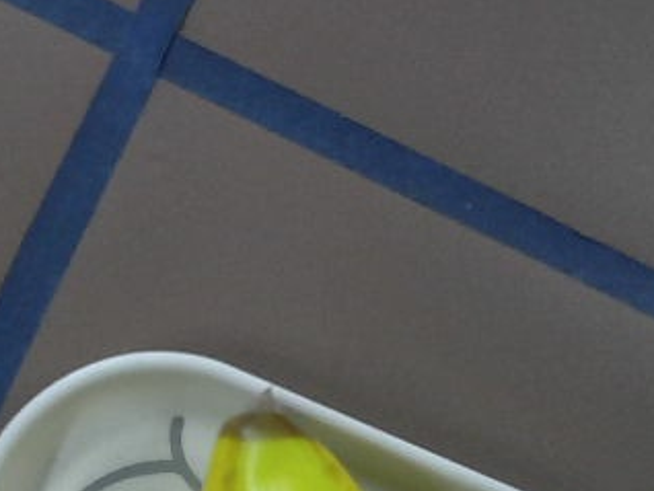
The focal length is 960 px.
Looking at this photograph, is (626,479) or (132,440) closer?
(132,440)

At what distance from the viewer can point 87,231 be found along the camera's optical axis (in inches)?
7.18

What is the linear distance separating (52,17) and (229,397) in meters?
0.083

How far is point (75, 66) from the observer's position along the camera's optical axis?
18.7 centimetres

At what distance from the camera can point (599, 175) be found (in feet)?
0.692

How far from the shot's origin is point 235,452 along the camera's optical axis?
6.15 inches

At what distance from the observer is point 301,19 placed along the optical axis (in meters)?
0.200

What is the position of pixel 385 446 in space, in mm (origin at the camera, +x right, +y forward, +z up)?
(11, 181, -38)

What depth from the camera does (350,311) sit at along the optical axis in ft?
0.631

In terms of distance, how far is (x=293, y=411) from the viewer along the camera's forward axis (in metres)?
0.178

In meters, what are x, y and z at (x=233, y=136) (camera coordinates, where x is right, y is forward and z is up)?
(-0.019, 0.193, 0.022)

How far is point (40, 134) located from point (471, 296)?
0.303 ft

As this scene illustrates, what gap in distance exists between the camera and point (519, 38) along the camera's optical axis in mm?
212

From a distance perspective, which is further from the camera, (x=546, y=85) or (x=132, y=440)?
(x=546, y=85)

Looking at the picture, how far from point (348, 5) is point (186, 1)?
0.034 metres

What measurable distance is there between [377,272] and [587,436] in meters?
0.055

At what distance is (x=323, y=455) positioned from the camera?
0.523ft

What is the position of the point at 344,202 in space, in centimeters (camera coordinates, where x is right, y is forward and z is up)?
(0.3, 19.6, 0.9)

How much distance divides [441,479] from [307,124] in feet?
0.247

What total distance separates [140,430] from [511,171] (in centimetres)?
9.3
